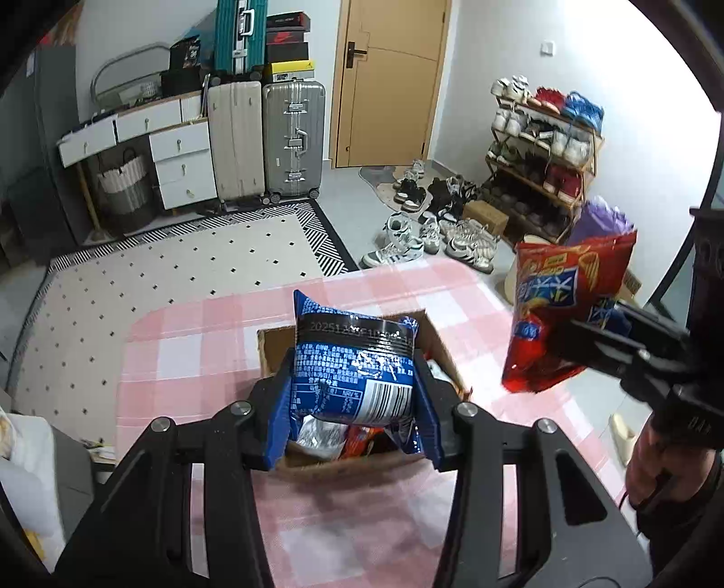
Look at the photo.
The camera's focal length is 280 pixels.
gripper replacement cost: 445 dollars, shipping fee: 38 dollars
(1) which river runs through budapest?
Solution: the danube runs through budapest.
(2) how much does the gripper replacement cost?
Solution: 445 dollars
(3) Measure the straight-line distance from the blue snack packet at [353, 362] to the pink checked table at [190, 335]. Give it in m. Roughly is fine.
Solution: 0.5 m.
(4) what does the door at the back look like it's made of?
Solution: it looks like it's made of wood.
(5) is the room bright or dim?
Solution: pretty bright
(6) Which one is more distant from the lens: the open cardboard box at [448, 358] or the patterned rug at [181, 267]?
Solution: The patterned rug.
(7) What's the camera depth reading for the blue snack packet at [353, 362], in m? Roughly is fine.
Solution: 0.1 m.
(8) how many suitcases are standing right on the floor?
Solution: two of them
